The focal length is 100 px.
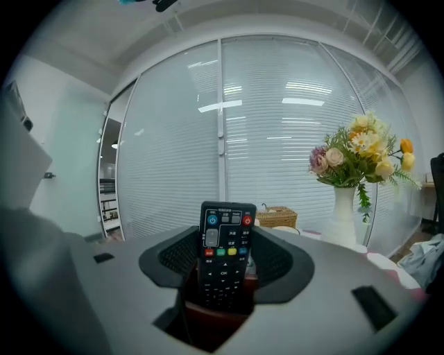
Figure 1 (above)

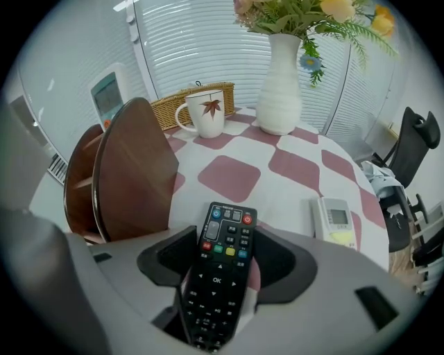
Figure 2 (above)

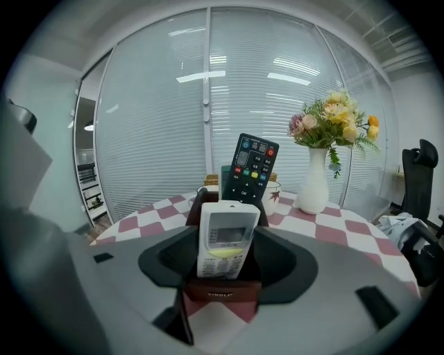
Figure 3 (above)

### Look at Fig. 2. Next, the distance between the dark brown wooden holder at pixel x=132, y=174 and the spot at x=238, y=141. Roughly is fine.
About 19 centimetres apart.

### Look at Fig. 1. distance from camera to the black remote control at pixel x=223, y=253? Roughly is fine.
It's 8 centimetres away.

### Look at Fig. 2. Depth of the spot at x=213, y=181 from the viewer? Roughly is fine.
It's 15 centimetres away.

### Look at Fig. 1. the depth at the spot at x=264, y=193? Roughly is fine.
I'd estimate 49 centimetres.

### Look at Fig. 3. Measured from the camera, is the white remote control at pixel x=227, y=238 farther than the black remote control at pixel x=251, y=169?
No

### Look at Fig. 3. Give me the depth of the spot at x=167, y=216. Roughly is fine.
Close to 31 centimetres.

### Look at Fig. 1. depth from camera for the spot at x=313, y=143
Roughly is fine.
I'd say 43 centimetres.

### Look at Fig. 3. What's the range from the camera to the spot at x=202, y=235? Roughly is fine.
8 centimetres, roughly.

